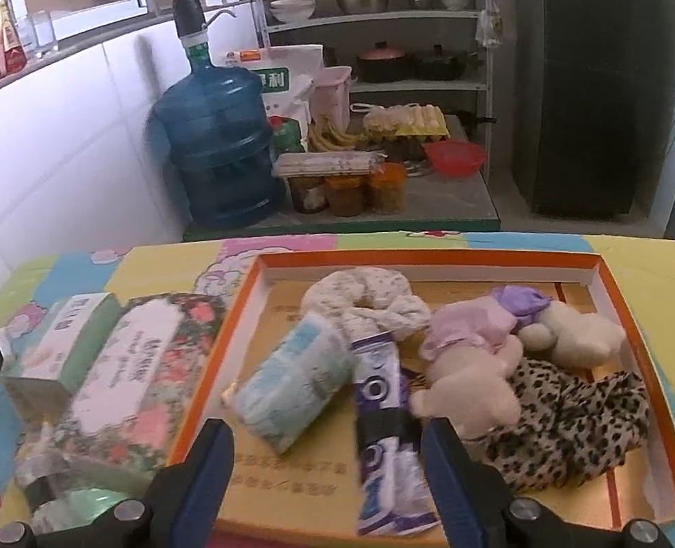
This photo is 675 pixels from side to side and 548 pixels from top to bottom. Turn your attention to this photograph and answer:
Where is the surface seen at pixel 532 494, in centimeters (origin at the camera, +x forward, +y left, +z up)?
(19.7, -11.1, -12.1)

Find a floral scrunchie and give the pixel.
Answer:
(367, 298)

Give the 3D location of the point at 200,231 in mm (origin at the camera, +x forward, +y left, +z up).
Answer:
(1092, 363, 119)

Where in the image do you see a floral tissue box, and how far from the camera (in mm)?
(142, 377), 232 mm

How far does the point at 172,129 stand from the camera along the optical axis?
920mm

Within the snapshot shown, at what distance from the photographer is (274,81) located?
1219 millimetres

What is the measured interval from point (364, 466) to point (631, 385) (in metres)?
0.166

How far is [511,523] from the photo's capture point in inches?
2.65

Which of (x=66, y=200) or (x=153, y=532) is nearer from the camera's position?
(x=153, y=532)

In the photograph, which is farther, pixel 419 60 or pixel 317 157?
pixel 419 60

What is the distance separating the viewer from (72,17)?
0.683 metres

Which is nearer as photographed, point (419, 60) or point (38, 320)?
point (38, 320)

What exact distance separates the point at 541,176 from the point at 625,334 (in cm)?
173.5

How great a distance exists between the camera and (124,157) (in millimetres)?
823

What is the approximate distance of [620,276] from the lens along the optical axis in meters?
0.333

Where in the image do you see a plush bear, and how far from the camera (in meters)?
(474, 370), 0.220 meters

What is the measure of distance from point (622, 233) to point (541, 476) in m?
2.002

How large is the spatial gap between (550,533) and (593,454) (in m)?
0.159

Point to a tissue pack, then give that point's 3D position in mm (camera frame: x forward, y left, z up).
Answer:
(297, 381), at (224, 21, -58)

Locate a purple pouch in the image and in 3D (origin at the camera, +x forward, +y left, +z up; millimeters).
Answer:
(384, 426), at (211, -25, -79)

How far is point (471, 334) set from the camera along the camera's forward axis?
0.793 ft

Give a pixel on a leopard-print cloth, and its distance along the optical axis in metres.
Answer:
(570,419), 0.202 metres

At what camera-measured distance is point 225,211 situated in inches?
41.94
